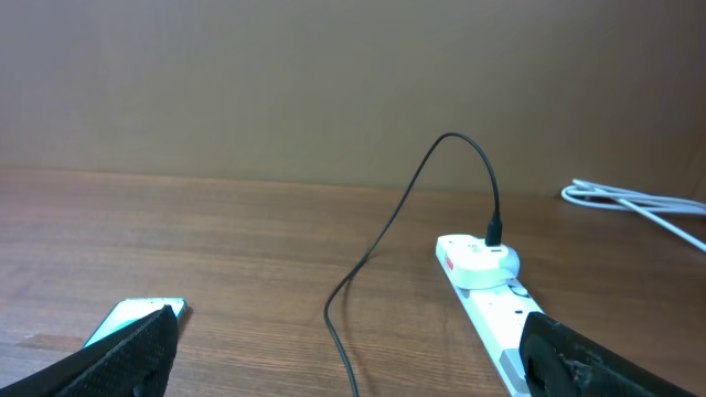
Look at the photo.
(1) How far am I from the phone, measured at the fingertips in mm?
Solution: About 333 mm
